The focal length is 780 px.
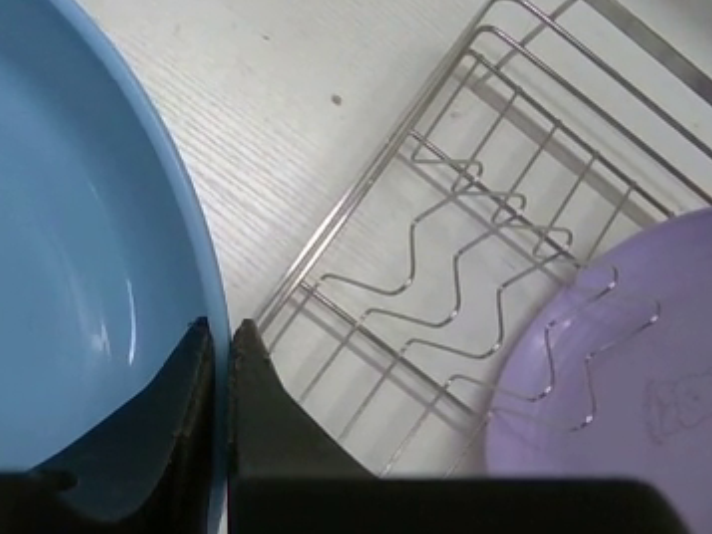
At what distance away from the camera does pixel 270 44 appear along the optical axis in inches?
17.90

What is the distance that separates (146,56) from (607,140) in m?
0.286

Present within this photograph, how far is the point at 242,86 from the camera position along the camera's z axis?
448mm

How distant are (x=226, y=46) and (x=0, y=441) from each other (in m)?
0.322

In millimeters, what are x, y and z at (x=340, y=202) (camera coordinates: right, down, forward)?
(-10, -38, 458)

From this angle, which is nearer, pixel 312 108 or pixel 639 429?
pixel 639 429

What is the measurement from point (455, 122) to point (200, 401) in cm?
40.0

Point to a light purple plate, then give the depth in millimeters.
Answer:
[699, 359], 394 millimeters

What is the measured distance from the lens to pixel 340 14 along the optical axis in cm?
46.7

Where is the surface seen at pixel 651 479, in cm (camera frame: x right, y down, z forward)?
(13.3, 9.7, 37.5)

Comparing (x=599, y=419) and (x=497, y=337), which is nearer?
(x=599, y=419)

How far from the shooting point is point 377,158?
46.6 centimetres

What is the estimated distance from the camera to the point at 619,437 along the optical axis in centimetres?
39.9

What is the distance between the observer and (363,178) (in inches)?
18.22

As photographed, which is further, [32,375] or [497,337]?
[497,337]

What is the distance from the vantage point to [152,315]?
16.3cm

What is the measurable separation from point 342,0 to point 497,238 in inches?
6.70

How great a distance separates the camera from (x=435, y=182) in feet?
1.554
